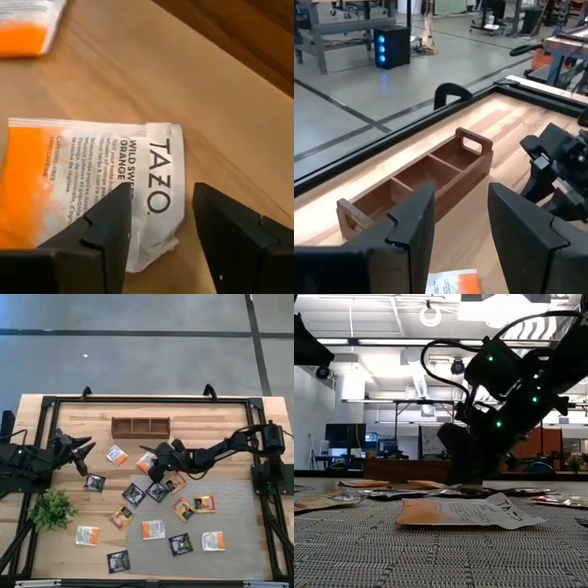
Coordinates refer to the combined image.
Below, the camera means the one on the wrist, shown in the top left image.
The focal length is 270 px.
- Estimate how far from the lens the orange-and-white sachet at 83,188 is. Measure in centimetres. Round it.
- 11 centimetres
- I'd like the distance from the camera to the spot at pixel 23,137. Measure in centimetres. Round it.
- 13 centimetres
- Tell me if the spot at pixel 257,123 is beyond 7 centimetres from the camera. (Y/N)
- Y
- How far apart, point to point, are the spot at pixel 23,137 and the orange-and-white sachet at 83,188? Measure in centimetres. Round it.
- 4 centimetres
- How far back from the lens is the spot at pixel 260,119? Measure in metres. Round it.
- 0.13 metres
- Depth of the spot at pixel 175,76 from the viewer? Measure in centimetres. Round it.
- 14 centimetres
